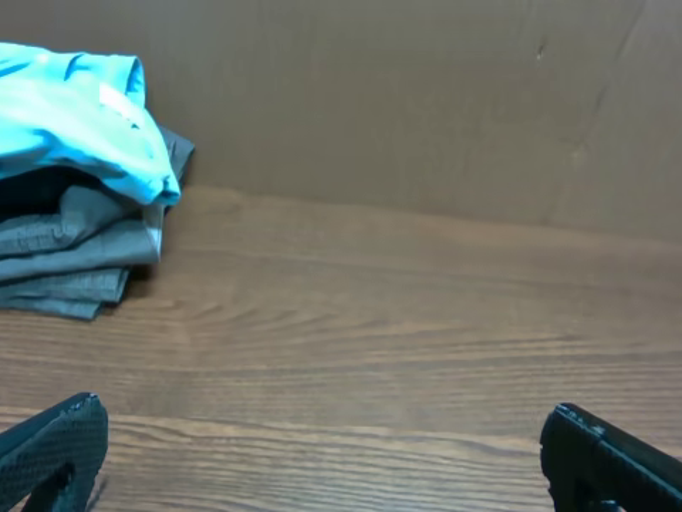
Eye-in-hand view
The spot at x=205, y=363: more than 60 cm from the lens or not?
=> no
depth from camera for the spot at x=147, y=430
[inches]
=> The camera is 11 in from the spot at x=147, y=430.
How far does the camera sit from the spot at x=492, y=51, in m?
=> Looks like 0.53 m.
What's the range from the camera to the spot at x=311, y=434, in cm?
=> It's about 29 cm away.
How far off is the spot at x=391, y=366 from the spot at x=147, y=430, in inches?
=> 7 in or so.
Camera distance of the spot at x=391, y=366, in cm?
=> Roughly 36 cm from the viewpoint.
